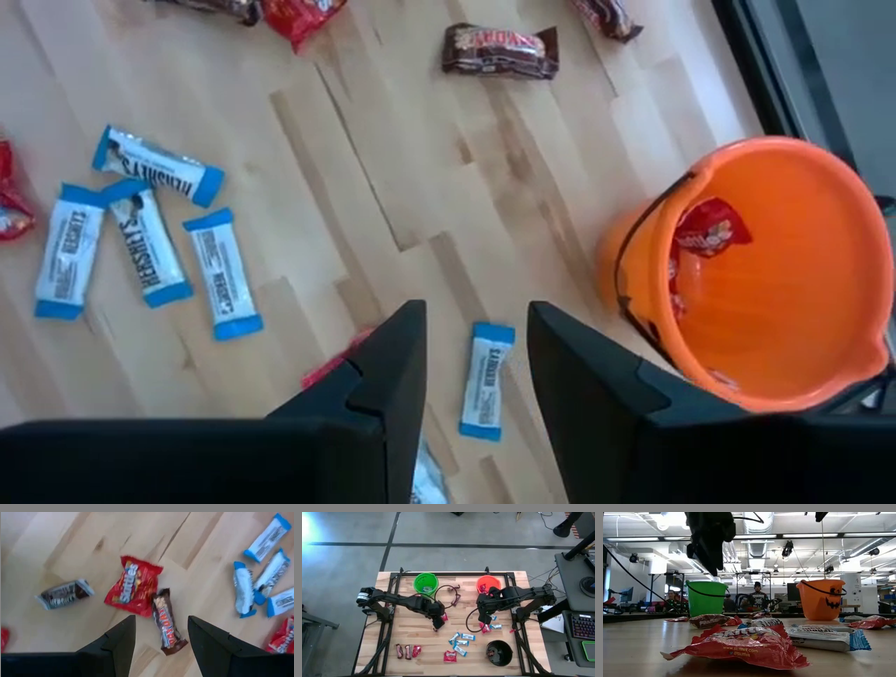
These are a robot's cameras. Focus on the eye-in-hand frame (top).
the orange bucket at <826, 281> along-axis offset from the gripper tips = 0.190 meters
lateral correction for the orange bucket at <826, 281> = right
